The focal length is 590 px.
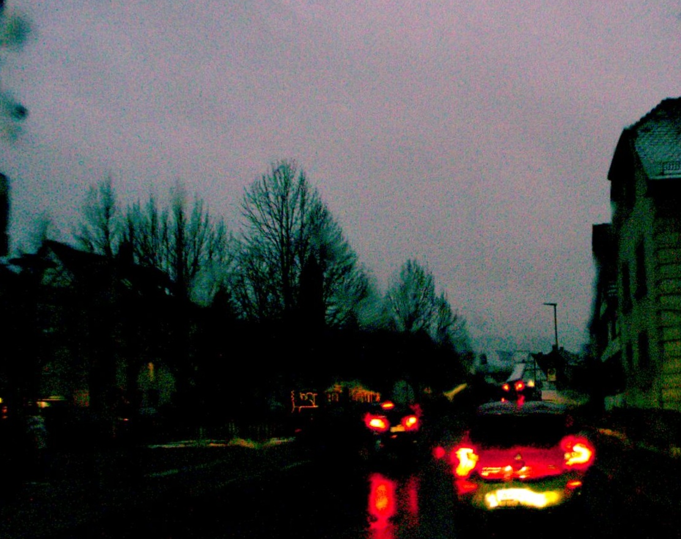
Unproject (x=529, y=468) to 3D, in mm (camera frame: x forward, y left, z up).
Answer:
(5855, -1956, -2039)

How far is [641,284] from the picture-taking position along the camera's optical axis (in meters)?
16.3

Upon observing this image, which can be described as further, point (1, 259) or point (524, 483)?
point (1, 259)

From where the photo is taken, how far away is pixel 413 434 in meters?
14.1

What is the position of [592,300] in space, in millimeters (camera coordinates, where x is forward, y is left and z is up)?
(28114, -12383, -1175)

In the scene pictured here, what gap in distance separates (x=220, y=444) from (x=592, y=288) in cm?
1845

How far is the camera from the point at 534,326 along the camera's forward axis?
6177mm

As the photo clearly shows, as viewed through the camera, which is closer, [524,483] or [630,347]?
[524,483]

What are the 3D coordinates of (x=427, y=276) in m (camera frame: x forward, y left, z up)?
(46.92, -6.68, -0.37)

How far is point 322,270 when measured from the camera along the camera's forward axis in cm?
2849

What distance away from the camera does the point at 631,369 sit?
18.1 meters

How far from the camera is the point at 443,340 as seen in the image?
46.3 m

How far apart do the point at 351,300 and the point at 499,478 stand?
2100 cm

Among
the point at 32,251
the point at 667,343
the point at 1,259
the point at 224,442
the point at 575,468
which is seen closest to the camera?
the point at 575,468

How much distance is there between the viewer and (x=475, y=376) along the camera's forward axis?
67904mm

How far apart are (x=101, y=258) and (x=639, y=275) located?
13392mm

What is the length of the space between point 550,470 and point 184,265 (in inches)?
334

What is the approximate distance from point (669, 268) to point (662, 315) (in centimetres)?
115

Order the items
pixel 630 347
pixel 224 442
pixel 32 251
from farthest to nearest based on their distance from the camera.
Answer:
pixel 224 442, pixel 630 347, pixel 32 251

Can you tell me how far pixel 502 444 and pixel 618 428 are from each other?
465 inches

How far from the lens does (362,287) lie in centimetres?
2755

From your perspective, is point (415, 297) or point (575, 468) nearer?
point (575, 468)

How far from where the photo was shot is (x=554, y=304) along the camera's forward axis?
6.08 m
